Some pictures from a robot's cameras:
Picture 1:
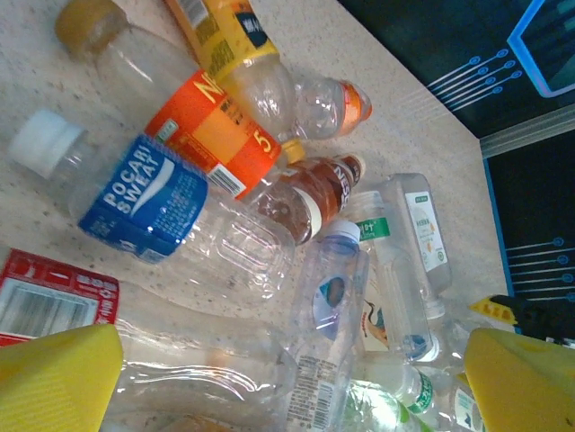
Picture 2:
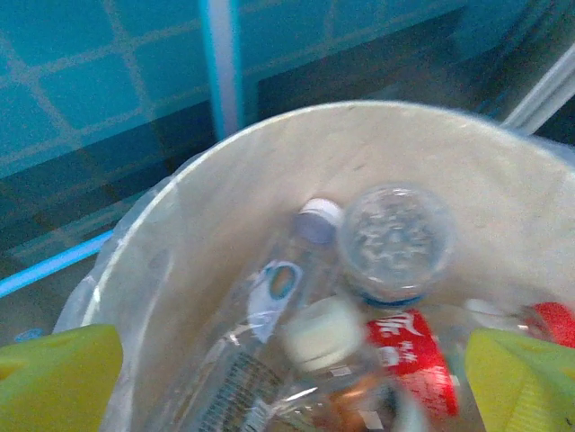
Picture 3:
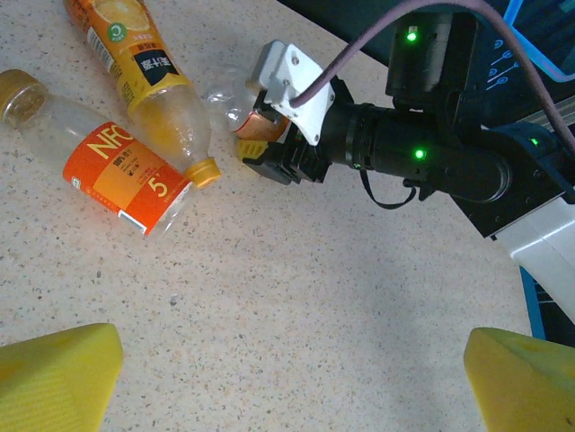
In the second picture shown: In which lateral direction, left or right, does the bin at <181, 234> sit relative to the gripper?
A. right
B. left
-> B
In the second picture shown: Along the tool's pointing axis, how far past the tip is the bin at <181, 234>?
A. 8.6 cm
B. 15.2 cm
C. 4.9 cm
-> A
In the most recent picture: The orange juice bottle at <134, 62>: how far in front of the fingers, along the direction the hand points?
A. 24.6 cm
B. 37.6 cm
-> A
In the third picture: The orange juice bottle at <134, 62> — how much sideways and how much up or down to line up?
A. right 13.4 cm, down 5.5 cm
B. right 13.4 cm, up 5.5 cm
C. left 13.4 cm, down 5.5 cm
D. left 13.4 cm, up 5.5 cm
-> D
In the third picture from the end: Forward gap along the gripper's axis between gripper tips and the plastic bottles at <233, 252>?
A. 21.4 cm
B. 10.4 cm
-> B
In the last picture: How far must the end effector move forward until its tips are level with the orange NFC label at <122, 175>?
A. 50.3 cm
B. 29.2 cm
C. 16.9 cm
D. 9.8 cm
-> C
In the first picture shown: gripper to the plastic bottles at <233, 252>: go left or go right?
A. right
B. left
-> B
